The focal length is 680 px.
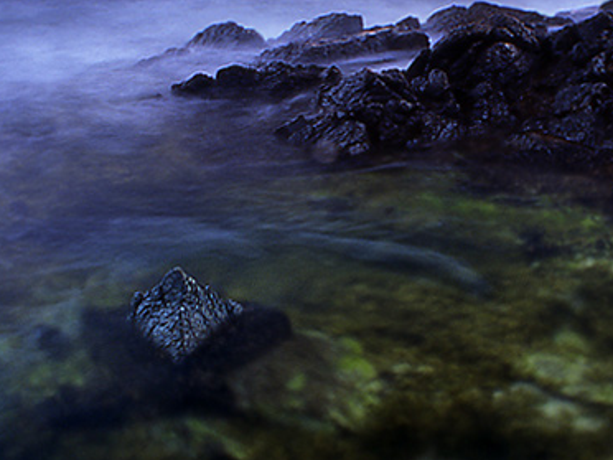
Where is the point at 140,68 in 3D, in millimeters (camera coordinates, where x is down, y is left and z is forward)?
(-2071, 2002, 8998)

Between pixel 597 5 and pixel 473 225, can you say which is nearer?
pixel 473 225

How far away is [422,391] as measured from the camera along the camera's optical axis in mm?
3175

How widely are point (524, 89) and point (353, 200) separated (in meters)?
2.40

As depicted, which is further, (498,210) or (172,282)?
(498,210)

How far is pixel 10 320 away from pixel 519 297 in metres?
2.74

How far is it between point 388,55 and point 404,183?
410 cm

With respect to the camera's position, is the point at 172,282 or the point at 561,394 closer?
the point at 561,394

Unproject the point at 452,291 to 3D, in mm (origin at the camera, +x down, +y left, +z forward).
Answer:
(344, -838, 3869)

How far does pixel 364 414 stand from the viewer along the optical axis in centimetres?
309

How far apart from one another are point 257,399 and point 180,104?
15.8ft

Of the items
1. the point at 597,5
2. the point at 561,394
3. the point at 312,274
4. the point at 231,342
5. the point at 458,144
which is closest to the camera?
the point at 561,394

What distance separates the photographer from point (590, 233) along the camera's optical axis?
4.16 metres

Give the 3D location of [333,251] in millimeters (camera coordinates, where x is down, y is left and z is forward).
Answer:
(122, -202, 4488)

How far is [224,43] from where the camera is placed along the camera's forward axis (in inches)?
390

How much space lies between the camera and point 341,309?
12.8ft

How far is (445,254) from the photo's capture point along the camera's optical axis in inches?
167

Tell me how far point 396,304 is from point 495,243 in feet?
2.84

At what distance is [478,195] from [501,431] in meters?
2.33

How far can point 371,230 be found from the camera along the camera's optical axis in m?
4.67

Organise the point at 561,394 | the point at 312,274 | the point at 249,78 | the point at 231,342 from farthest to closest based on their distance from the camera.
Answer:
the point at 249,78 → the point at 312,274 → the point at 231,342 → the point at 561,394

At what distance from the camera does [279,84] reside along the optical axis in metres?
7.51

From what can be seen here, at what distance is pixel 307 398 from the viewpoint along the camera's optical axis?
325 centimetres
